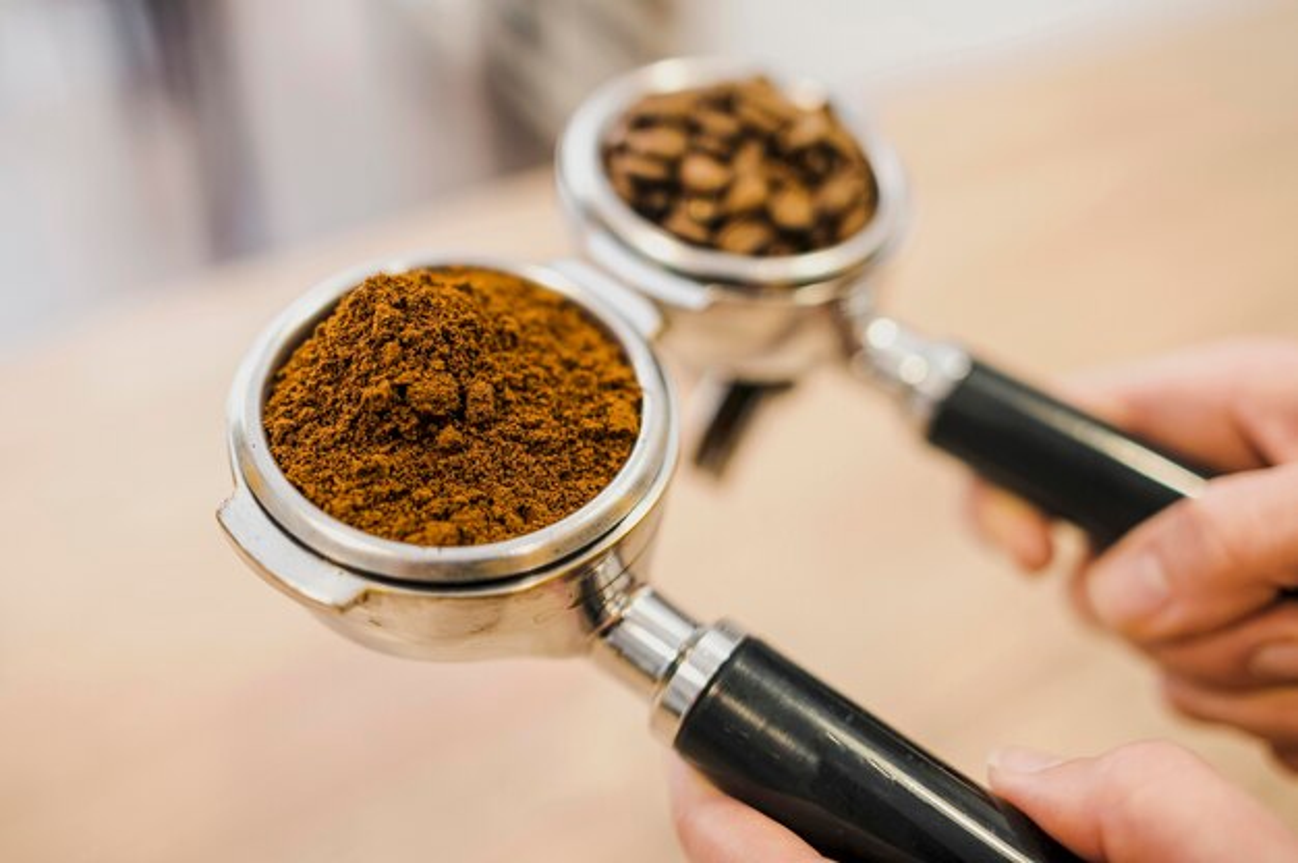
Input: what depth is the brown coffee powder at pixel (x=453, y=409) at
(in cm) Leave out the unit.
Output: 29.2
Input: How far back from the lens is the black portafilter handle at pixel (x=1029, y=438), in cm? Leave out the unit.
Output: 36.8
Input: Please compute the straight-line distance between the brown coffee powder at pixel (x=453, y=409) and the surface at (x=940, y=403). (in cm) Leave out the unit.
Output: 12.5
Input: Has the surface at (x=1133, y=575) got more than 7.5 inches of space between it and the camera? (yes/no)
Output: Yes
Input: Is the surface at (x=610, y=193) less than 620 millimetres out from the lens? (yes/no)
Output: Yes
